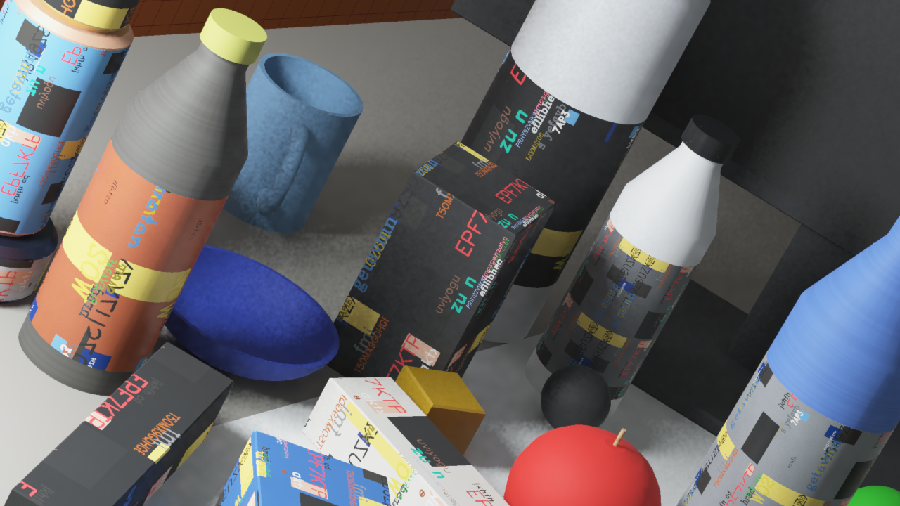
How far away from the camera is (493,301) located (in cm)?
181.8

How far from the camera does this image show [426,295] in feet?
5.863

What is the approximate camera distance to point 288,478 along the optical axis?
5.056 ft

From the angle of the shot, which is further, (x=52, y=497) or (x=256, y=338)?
(x=256, y=338)

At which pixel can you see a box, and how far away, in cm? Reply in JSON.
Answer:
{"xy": [439, 268], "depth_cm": 178.0}

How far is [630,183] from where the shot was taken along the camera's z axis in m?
1.877

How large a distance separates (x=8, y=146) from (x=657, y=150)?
0.745m

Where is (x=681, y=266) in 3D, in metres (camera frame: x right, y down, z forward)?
(0.130, 0.008, 1.869)

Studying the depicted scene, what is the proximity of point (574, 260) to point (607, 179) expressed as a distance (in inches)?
7.52

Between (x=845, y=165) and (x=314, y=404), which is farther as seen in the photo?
(x=845, y=165)

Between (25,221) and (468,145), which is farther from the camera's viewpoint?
(468,145)

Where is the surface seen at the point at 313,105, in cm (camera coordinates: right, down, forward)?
(-8.0, -8.7, 196.1)

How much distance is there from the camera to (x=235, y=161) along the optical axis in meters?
1.636

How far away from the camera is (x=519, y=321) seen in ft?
6.369

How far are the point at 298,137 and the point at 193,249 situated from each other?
23.8cm

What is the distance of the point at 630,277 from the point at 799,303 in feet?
0.624

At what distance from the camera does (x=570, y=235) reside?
1919mm

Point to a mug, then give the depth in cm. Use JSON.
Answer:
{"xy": [291, 140], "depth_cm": 188.2}

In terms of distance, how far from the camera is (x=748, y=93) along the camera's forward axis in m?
1.986
